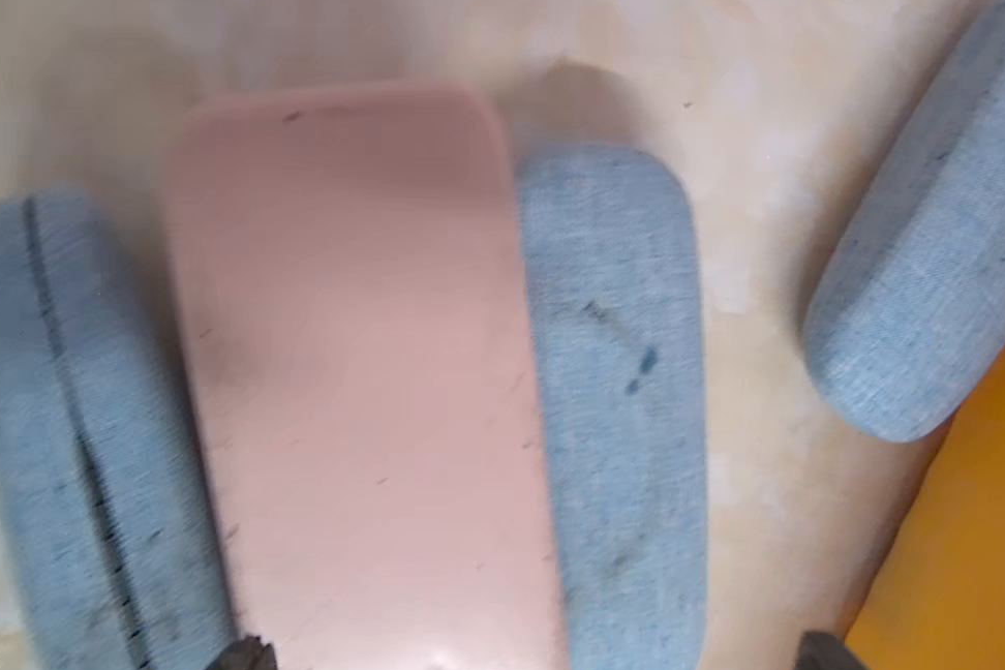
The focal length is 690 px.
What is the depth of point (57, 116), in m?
0.168
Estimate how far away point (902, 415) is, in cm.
21.7
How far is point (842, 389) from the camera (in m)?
0.216
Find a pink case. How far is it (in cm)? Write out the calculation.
Pixel: (344, 223)
Opposite edges: (214, 505), (545, 467)
Size in pixels = √((545 − 214)² + (505 − 467)²) = 333 px
Actual size ≈ 6.7 cm
Distance = focal length × actual size / size in pixels = 690 × 6.7 / 333 = 13.9 cm
